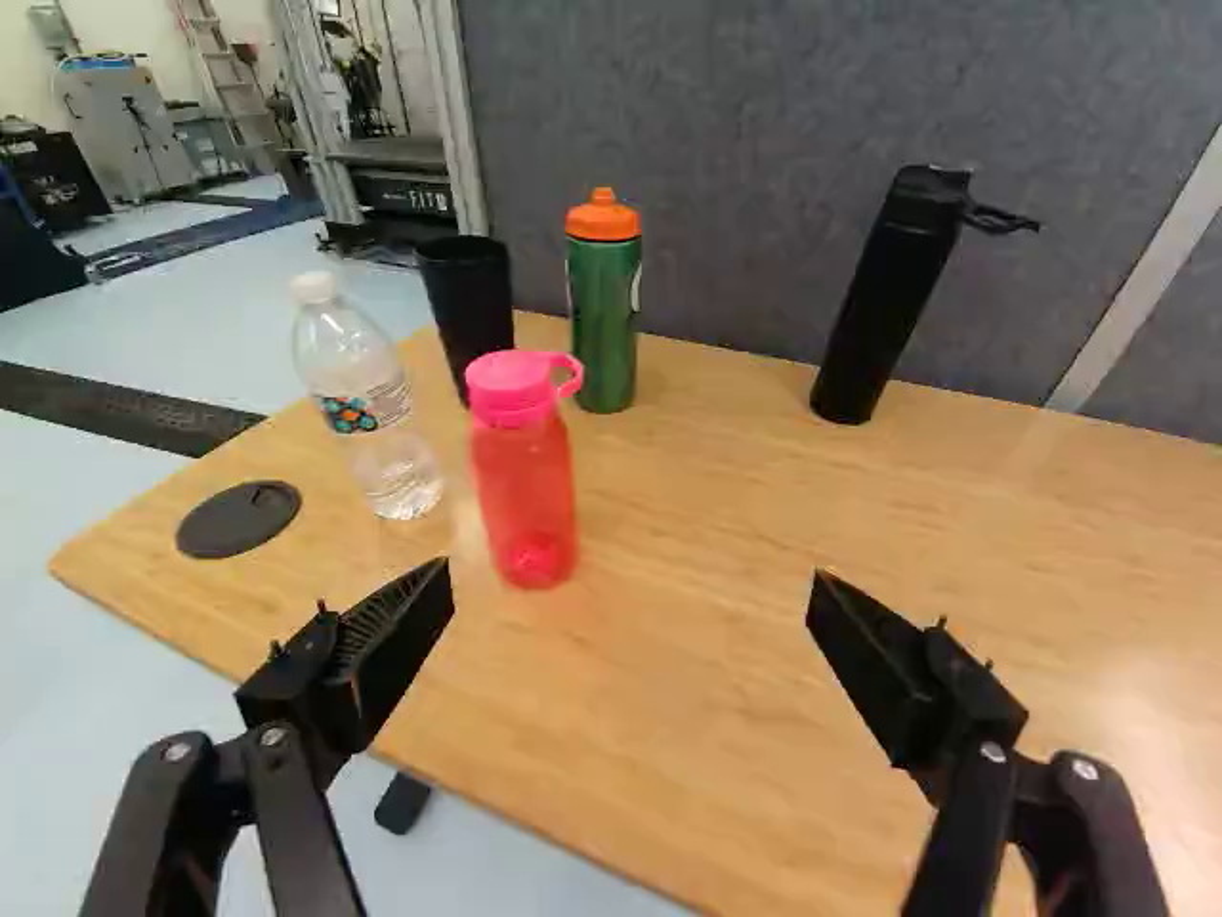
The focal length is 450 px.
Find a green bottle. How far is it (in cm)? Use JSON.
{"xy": [604, 333], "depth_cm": 47.1}
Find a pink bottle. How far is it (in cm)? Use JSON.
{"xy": [522, 476], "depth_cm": 28.5}
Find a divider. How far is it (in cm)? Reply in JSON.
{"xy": [728, 174], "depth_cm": 56.9}
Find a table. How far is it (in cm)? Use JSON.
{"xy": [707, 763], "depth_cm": 27.1}
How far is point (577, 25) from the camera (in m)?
0.53
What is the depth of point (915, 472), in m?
0.47
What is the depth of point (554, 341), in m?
0.69
